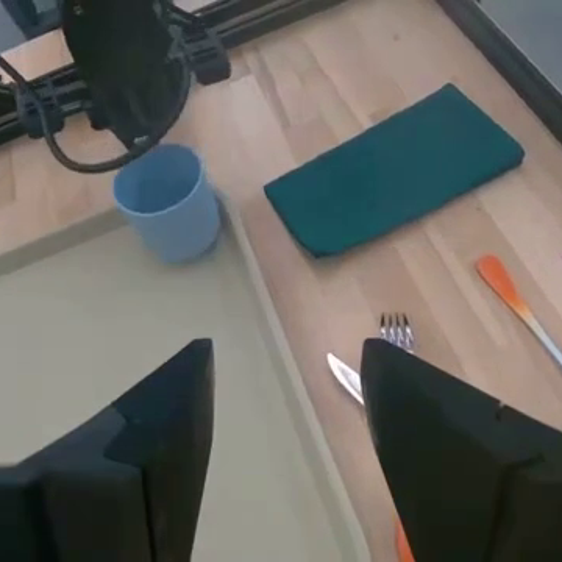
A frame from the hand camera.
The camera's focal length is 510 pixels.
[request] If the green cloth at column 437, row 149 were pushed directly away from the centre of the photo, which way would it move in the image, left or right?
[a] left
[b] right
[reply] b
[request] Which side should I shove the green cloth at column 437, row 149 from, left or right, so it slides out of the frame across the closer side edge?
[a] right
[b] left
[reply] b
